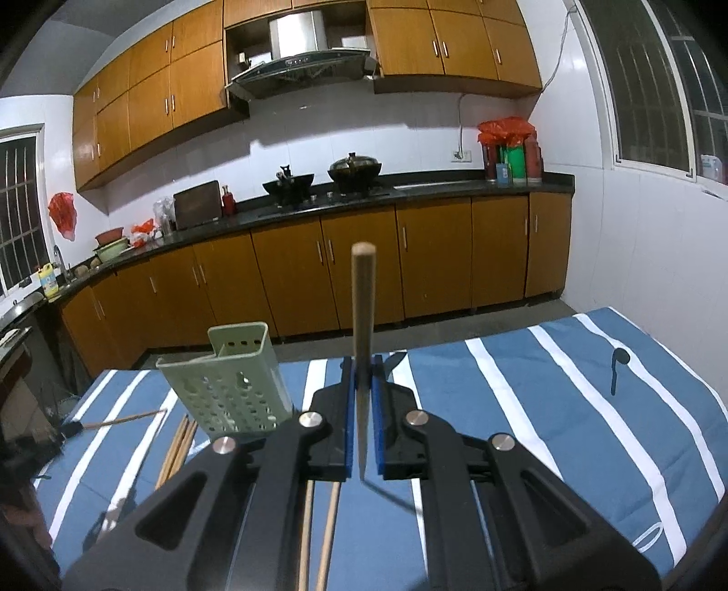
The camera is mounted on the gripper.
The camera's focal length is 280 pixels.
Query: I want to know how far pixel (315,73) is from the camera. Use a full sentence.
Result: The z-distance from the camera to pixel (315,73) is 1.25 metres.
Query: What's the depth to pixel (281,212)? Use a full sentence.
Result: Pixel (281,212) is at a depth of 1.36 metres.
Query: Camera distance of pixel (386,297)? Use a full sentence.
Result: The z-distance from the camera to pixel (386,297) is 1.53 metres.
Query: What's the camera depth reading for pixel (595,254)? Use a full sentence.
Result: The distance between the lens and pixel (595,254) is 1.20 metres.
